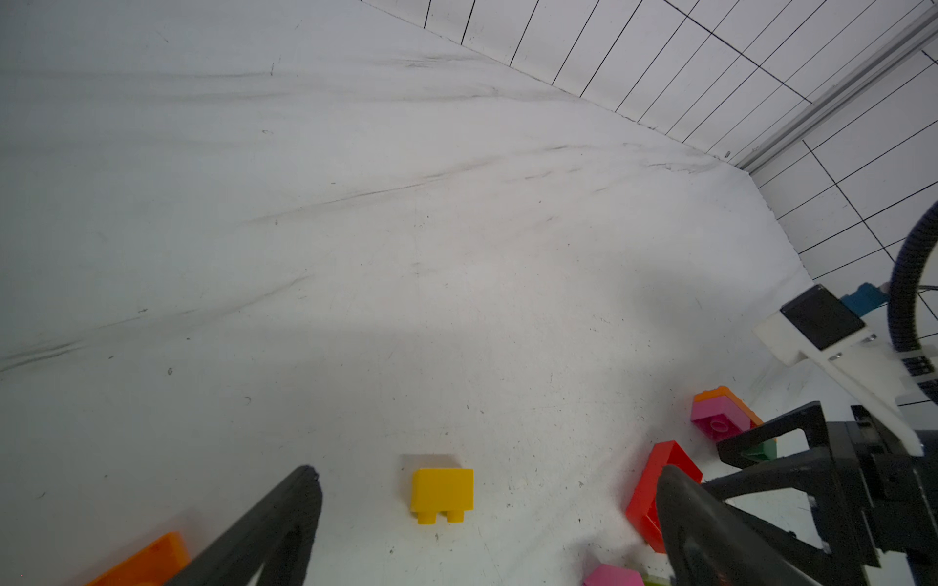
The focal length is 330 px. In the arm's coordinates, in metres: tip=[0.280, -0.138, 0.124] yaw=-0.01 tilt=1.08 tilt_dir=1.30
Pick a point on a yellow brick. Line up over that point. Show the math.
Yellow brick: pixel (442, 492)
Spot straight below the gripper: (396, 495)
Error right in the image ≈ 0.020 m
Error up in the image ≈ 0.001 m
Image right, in the arm's axes = (cos(yaw), sin(yaw)) = (cos(-0.01), sin(-0.01)) = (1.000, -0.010)
Image up, in the arm's axes = (-sin(yaw), cos(yaw)) = (0.010, 1.000)
Move = error right × image right + error up × image up = 0.020 × (1.000, -0.010) + 0.001 × (0.010, 1.000) = (0.020, 0.001) m
New position = tip + move = (0.280, -0.138) + (0.020, 0.001) = (0.300, -0.137) m
Length of the move = √(0.020² + 0.001²) = 0.02002 m
Lined up to begin with (within 0.02 m)? 0.02002 ≥ 0.02, so no
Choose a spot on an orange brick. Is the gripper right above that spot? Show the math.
Orange brick: pixel (148, 560)
Spot straight below the gripper: (396, 495)
Error right in the image ≈ -0.095 m
Error up in the image ≈ -0.022 m
Image right, in the arm's axes = (cos(yaw), sin(yaw)) = (cos(-0.01), sin(-0.01)) = (1.000, -0.010)
Image up, in the arm's axes = (-sin(yaw), cos(yaw)) = (0.010, 1.000)
Move = error right × image right + error up × image up = -0.095 × (1.000, -0.010) + (-0.022) × (0.010, 1.000) = (-0.095, -0.021) m
New position = tip + move = (0.280, -0.138) + (-0.095, -0.021) = (0.185, -0.159) m
Length of the move = √((-0.095)² + (-0.021)²) = 0.097 m
Lined up (within 0.02 m)? 0.097 ≥ 0.02, so no
